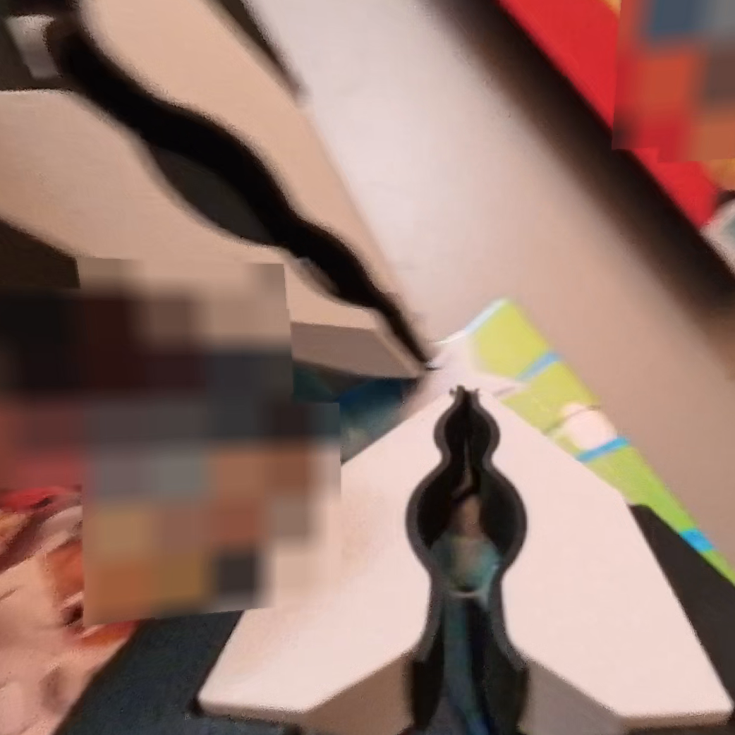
**Question:** please estimate depth for the spot at pixel (378,195)
Give it in m. Leave out the unit.
**Answer:** 0.187

**Question:** In this picture, how far from the camera is the spot at pixel (493,461) (m)? Leave out the unit.
**Answer:** 0.101

**Question:** how much behind the spot at pixel (241,715) is the spot at pixel (189,71)
Give it in m. Leave out the unit.
**Answer:** 0.063

**Question:** Tell me the distance between the spot at pixel (439,8) and the spot at pixel (493,461). Give it in m. Leave out the unit.
**Answer:** 0.177

**Question:** Find the depth of the spot at pixel (563,316). Give it in m. Leave out the unit.
**Answer:** 0.160

**Question:** Along the viewing direction, how far away is the spot at pixel (580,44) (m)? Leave out the unit.
**Answer:** 0.160

**Question:** how far apart the spot at pixel (580,44) and the spot at pixel (189,71)
Give it in m. Leave out the unit.
**Answer:** 0.103

